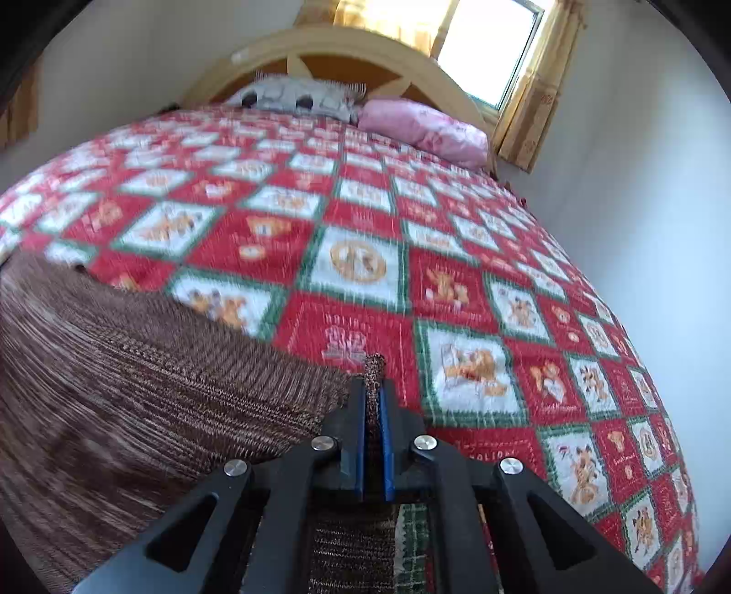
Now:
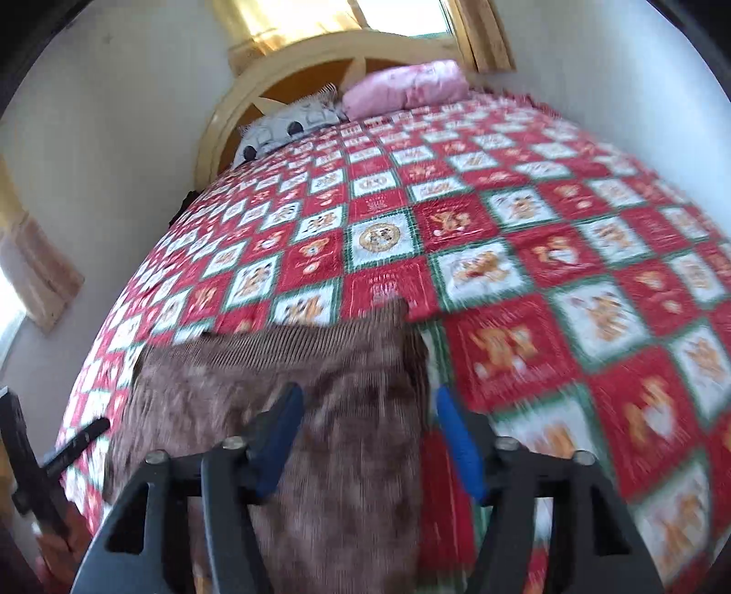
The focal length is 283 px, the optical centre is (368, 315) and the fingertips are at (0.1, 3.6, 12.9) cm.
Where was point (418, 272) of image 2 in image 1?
[399, 337]
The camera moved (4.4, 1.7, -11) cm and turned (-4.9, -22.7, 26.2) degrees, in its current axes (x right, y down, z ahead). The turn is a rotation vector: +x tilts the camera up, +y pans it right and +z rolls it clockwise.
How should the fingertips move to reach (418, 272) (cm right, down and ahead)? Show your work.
In image 1: (399, 337)
Lens distortion: small
With the camera's turn undone = (399, 337) rotated by (4.9, 22.7, -26.2) degrees = (522, 269)
Disparity in x = 522 - 418 = 104 px
Pixels from centre = 522 - 368 = 154 px
Depth = (focal length · move right - pixels from centre · move ahead) / disparity = (283 · 4.4 - 154 · (-11)) / 104 = (1245.2 - (-1694)) / 104 = 2939.2 / 104 = 28.3 cm
Right of the camera ≈ 5.1 cm
Down from the camera ≈ -4.5 cm
Offset = (right, down, depth) - fingertips = (5.1, -4.5, 28.3) - (0.1, 3.6, 12.9) = (5.0, -8.1, 15.4) cm
Would the fingertips close on that exact spot? no
